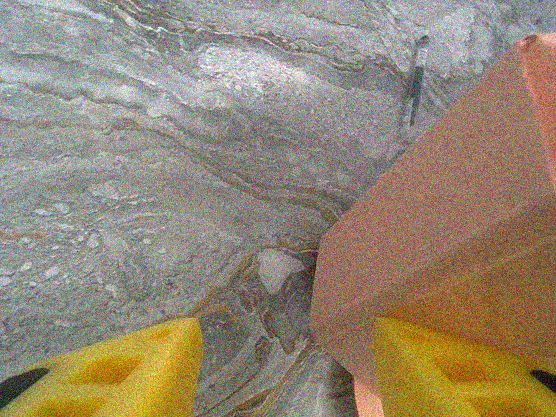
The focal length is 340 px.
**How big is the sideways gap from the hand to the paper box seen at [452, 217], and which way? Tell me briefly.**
35 millimeters to the right.

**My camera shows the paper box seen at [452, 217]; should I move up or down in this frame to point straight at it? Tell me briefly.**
Nudge it up.

